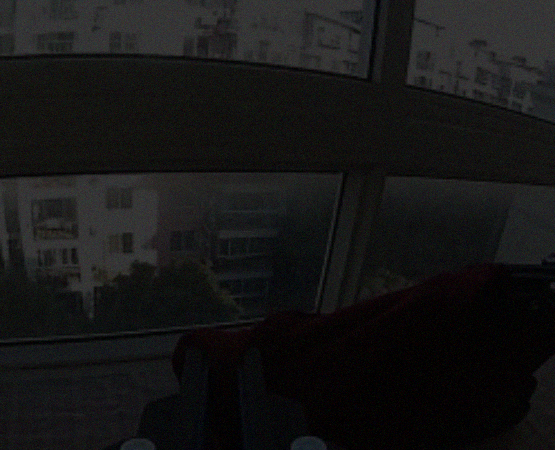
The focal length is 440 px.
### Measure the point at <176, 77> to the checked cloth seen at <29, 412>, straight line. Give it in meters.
0.502 m

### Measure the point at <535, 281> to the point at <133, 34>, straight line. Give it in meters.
0.516 m

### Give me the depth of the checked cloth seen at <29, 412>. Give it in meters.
0.510 m

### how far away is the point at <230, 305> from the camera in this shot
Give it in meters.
0.754 m

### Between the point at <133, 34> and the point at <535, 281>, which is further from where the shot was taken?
the point at <133, 34>

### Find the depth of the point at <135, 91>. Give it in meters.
0.504 m

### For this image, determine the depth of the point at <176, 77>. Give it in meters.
0.519 m

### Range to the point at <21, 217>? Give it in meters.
0.549 m

